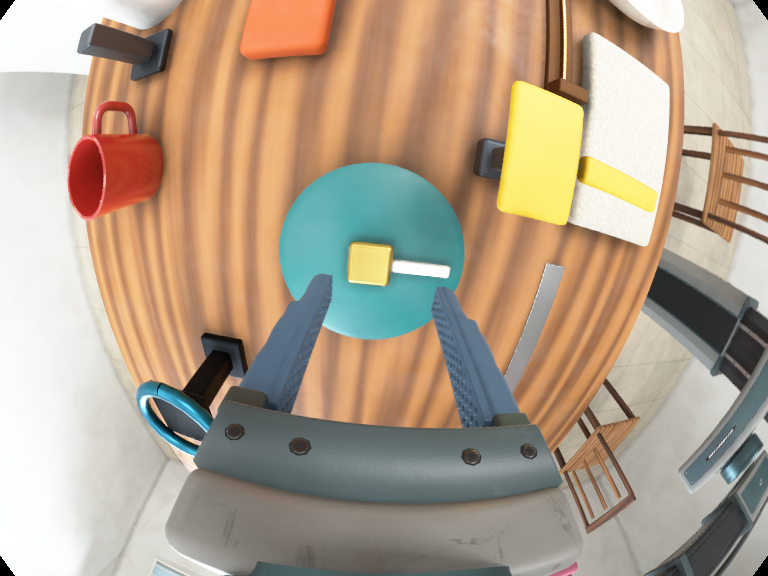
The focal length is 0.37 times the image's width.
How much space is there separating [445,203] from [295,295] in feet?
0.50

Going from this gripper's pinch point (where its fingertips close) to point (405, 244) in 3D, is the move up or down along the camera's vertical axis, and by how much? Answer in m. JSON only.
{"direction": "up", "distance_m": 0.038}

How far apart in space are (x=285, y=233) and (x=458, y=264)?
14.8 centimetres

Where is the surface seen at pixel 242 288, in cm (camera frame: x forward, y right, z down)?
(28.6, -15.7, 0.1)

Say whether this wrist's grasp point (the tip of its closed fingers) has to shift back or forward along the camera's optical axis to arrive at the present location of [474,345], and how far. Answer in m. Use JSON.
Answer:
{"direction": "back", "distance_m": 0.058}

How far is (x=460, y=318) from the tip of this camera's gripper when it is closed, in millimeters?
54

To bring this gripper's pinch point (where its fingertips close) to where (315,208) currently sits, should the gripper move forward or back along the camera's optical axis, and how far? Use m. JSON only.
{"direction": "forward", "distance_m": 0.044}

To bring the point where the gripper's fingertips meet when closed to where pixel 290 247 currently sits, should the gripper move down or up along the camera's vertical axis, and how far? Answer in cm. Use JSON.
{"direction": "up", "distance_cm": 3.7}

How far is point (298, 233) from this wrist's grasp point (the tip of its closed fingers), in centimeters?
9.9

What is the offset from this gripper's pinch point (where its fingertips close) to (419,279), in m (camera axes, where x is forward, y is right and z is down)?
(0.069, 0.031, -0.010)

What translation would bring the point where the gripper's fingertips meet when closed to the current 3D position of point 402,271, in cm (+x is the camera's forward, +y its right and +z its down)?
(6.0, 1.6, -1.7)

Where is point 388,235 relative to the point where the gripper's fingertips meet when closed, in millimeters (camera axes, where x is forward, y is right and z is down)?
(53, 4, -45)

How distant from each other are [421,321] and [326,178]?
0.15 m

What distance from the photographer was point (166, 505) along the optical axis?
167.7cm

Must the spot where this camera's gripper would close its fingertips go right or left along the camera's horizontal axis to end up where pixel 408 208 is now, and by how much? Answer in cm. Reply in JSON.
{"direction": "right", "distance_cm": 2.0}

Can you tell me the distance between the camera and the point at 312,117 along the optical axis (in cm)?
21.6

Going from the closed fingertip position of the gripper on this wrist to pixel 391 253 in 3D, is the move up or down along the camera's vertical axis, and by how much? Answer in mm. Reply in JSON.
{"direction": "up", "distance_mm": 30}

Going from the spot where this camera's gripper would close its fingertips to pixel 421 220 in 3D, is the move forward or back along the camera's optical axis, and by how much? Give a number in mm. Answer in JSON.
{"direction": "forward", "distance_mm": 48}

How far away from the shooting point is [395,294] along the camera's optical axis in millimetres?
243

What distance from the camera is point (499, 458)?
52 mm
